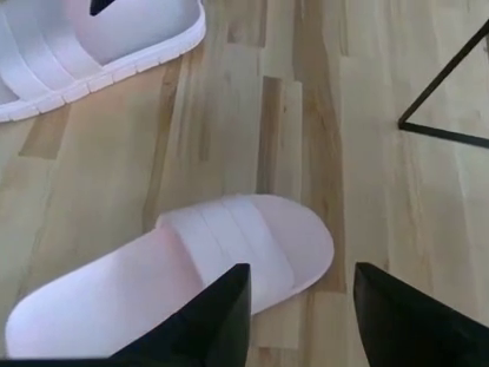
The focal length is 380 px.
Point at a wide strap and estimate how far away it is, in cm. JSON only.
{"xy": [220, 228], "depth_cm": 28.3}
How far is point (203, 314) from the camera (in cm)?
7.3
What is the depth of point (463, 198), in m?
0.41
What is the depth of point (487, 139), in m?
0.44
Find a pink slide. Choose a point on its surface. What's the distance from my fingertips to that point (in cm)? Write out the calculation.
Where the fingertips would meet: pixel (308, 278), depth ≈ 10.9 cm
Pink slide: pixel (92, 312), depth ≈ 27.8 cm
Ahead = object depth - fingertip depth = 27.8 - 10.9 = 16.9 cm
Right of the fingertips ≈ -14.2 cm
Down from the fingertips ≈ 5.4 cm
Total distance = √(ahead² + right² + down²) = √(16.9² + (-14.2)² + 5.4²) = 22.7 cm
